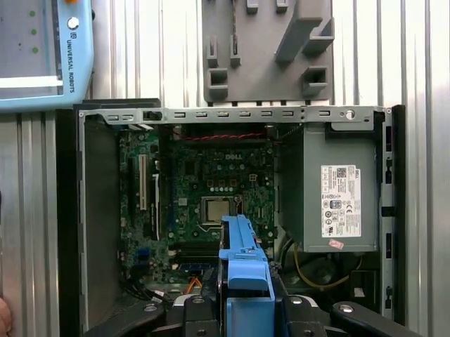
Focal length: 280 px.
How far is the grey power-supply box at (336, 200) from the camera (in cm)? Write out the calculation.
True size ≈ 13.7 cm
Endpoints: (336, 123), (336, 251)
Size in the image = 251 - 123 = 128 px
Depth = focal length · true size / size in the image = 280 · 13.7 / 128 = 30.0 cm
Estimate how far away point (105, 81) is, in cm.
45.1
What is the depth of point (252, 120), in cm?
28.3
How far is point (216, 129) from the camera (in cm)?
29.4
